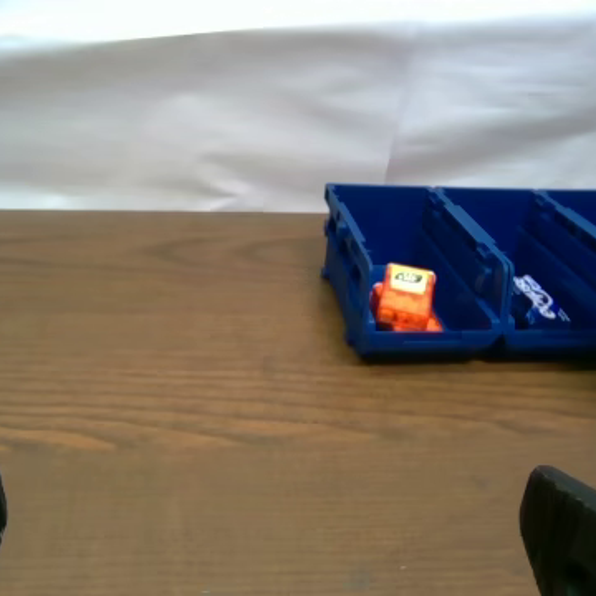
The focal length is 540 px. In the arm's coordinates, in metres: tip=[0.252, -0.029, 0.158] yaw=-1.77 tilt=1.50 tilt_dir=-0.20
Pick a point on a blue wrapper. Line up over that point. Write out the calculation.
Blue wrapper: pixel (537, 312)
Spot straight below the gripper: below the picture
Gap right in the picture ≈ 0.204 m
Gap up in the picture ≈ 0.290 m
Picture right, in the arm's axes = (cos(yaw), sin(yaw)) = (cos(-1.77), sin(-1.77)) = (-0.198, -0.980)
Picture up, in the arm's axes = (-sin(yaw), cos(yaw)) = (0.980, -0.198)
Move = gap right × picture right + gap up × picture up = 0.204 × (-0.198, -0.980) + 0.290 × (0.980, -0.198) = (0.244, -0.257) m
Goal = tip + move = (0.252, -0.029) + (0.244, -0.257) = (0.496, -0.286) m
Distance to move = √(0.244² + (-0.257)²) = 0.354 m
Lined up before moving (within 0.02 m)? 0.354 ≥ 0.02, so no
